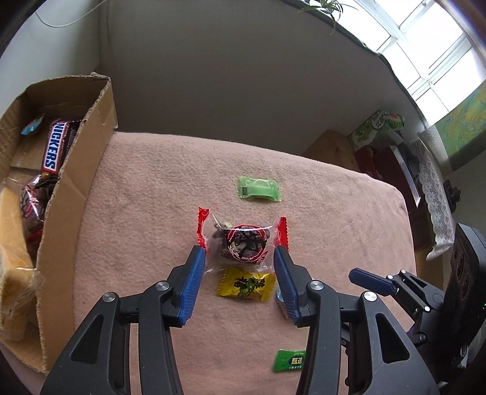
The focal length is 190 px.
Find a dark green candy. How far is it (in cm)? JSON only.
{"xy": [289, 359], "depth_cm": 13.4}
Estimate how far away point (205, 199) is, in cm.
17.5
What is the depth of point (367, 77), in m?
0.46
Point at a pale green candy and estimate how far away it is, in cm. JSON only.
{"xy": [258, 188], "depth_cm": 19.4}
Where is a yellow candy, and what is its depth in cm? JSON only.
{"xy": [246, 286], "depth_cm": 15.0}
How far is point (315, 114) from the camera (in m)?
0.68
